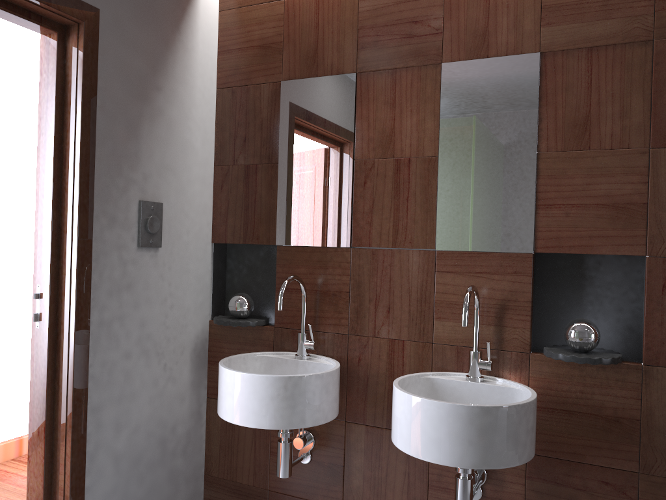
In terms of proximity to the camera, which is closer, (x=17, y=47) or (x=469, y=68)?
(x=469, y=68)

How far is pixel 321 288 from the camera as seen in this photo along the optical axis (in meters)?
2.15

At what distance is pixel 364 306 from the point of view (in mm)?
2079

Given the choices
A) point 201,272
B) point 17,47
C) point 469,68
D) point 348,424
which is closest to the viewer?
point 469,68

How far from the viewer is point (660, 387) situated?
65.9 inches

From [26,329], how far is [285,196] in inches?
82.5

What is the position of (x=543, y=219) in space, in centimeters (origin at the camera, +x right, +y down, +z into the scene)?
(66, -10, 182)

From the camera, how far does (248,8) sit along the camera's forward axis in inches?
91.0

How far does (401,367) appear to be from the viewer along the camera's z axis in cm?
201

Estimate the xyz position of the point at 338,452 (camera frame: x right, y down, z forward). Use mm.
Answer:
(20, 740, 2114)

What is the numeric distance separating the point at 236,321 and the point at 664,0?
1.75 m

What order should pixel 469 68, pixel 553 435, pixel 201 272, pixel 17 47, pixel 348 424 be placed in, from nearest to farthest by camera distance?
pixel 553 435 → pixel 469 68 → pixel 348 424 → pixel 201 272 → pixel 17 47

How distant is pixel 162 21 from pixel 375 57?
30.7 inches

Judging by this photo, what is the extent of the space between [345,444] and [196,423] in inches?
25.0

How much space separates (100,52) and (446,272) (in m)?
1.33

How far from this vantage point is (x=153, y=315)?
6.85 feet

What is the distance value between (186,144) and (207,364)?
89 centimetres

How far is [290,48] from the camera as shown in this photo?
2.22 m

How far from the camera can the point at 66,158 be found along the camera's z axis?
180cm

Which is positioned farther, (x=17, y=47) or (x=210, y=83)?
(x=17, y=47)

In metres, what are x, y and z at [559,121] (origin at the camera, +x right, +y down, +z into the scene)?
(0.71, -0.40, 1.80)

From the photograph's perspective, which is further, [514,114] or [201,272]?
[201,272]

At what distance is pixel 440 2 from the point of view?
1.97m
